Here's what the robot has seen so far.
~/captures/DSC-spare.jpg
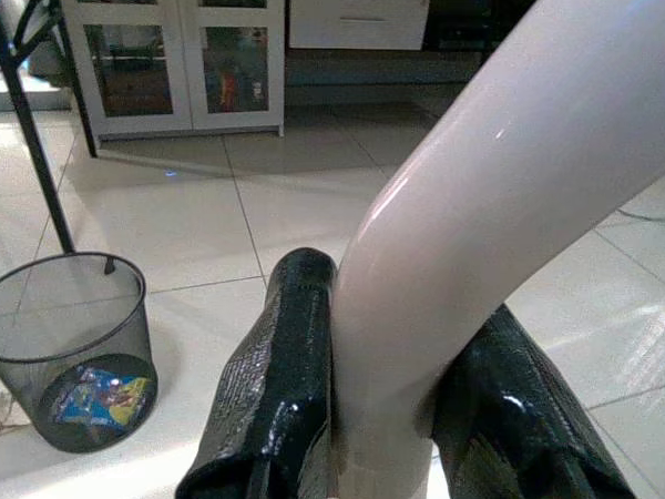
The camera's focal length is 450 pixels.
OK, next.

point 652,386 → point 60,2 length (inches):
67.7
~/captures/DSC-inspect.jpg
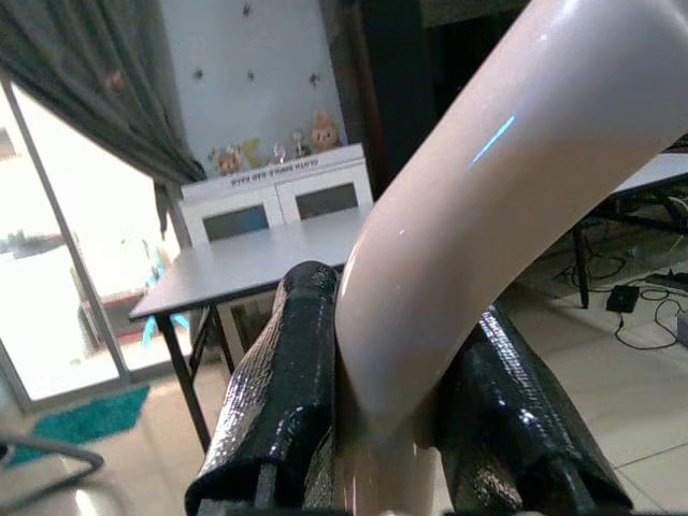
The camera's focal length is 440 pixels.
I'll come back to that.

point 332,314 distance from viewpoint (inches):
2.9
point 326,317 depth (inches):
2.8
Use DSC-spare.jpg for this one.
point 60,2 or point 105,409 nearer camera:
point 105,409
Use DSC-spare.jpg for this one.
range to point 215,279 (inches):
40.4
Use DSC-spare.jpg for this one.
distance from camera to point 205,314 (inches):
37.0
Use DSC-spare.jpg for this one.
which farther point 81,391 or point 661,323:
point 661,323
